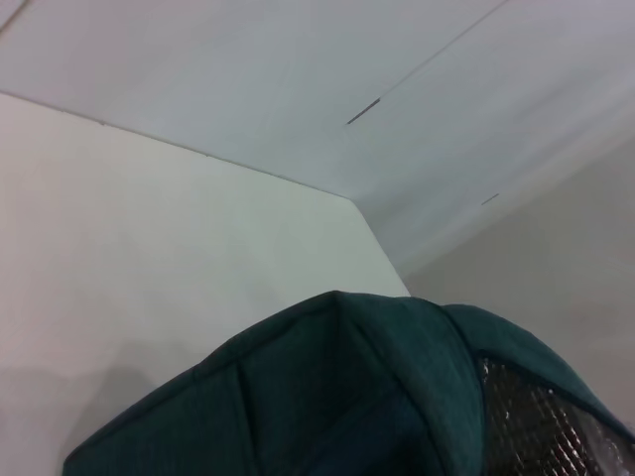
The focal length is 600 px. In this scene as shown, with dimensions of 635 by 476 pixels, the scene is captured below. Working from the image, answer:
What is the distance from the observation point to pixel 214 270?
0.48 m

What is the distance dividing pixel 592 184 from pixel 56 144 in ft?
5.00

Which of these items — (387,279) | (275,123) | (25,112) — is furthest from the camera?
(387,279)

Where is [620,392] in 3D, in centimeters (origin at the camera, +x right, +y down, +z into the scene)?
(80.4, 39.3, 158.4)

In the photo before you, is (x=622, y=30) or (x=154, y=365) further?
(x=622, y=30)

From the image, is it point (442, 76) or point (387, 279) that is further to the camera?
point (387, 279)

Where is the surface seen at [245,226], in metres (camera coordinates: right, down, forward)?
(-0.061, -0.014, 0.565)

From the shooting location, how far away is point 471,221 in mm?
1496

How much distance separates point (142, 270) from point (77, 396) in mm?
115

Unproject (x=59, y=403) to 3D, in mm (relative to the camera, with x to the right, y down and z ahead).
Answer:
(-121, 78, 294)

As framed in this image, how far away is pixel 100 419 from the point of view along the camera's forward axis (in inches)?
12.14

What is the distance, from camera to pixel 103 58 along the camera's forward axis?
40.4 cm

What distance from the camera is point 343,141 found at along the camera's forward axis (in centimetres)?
70.4

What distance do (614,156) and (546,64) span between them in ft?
3.06

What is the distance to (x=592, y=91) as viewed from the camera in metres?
1.02

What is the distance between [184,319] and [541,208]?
145.5 cm

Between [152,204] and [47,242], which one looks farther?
[152,204]

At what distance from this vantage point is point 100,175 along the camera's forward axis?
0.43 metres

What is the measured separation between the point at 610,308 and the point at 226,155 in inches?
53.10

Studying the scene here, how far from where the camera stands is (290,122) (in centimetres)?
60.1

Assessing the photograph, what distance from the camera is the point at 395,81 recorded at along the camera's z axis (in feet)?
2.09

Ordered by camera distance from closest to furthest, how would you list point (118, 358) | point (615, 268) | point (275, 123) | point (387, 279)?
point (118, 358) < point (275, 123) < point (387, 279) < point (615, 268)

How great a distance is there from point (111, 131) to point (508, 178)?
38.51 inches
